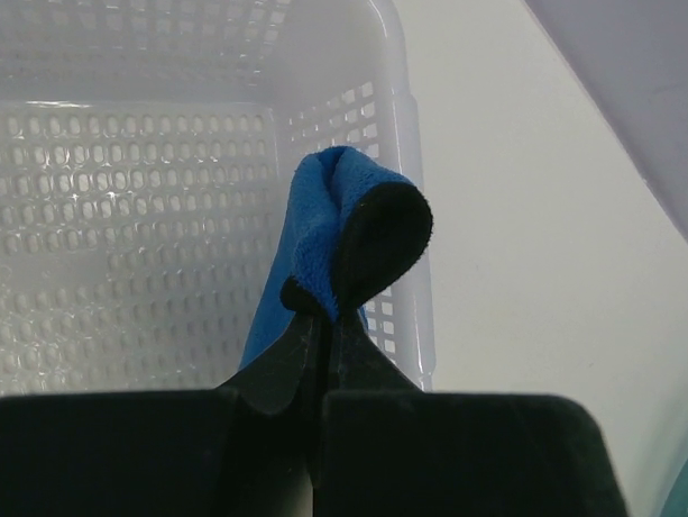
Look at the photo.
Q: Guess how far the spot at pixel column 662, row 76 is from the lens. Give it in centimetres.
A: Approximately 36.1 cm.
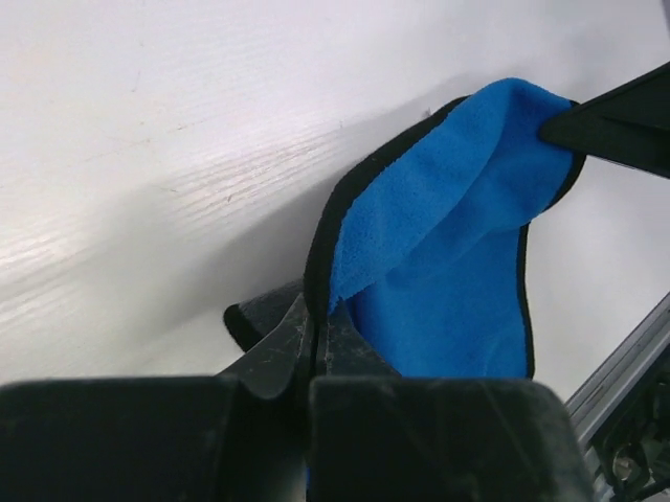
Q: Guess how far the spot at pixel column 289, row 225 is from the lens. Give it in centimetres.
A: Approximately 23.5 cm.
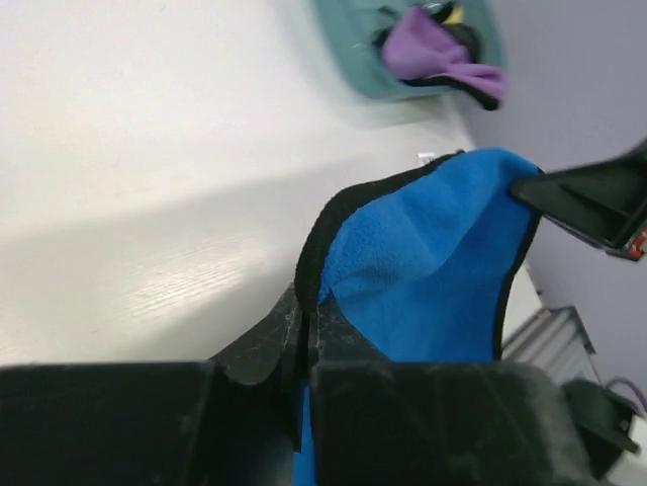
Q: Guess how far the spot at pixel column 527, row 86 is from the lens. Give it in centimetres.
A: Approximately 64.2 cm.
